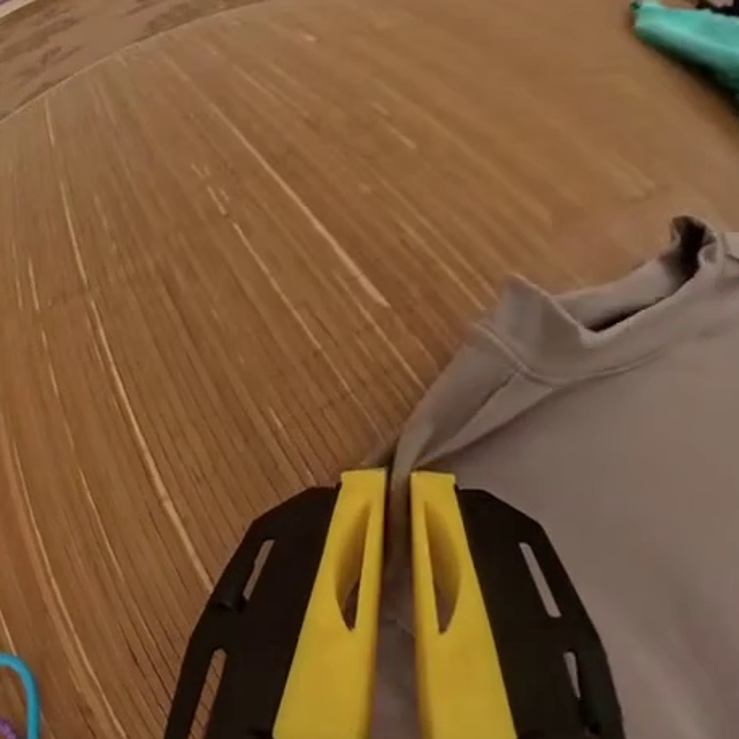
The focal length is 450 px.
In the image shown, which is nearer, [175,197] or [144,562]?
[144,562]

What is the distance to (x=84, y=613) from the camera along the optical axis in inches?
6.48

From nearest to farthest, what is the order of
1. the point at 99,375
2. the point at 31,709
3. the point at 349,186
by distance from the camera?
the point at 31,709 → the point at 99,375 → the point at 349,186

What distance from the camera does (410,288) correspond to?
0.810 ft

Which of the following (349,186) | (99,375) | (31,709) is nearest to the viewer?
(31,709)

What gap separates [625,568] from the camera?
6.38 inches

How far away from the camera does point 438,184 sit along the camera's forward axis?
0.965 feet

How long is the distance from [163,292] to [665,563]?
0.969ft

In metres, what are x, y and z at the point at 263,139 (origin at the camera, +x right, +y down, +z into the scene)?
(-0.079, -0.174, 0.322)

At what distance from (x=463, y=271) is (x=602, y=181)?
16.4cm

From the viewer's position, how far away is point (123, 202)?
0.295 meters

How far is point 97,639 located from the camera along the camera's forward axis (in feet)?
0.521

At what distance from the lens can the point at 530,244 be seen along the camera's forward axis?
0.882 feet

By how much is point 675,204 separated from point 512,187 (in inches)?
5.74

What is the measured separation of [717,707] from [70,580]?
0.313 metres

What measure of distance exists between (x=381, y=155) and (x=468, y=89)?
14.2cm

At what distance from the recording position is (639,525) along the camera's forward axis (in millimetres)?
171

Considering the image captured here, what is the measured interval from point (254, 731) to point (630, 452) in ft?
0.645

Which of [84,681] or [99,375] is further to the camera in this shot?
[99,375]

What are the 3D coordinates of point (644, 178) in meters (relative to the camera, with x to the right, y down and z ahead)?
(0.219, -0.169, 0.322)

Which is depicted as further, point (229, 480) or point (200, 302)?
point (200, 302)

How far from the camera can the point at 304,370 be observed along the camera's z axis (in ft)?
0.724

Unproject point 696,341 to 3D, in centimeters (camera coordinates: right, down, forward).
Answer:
(18.6, -2.5, 22.1)
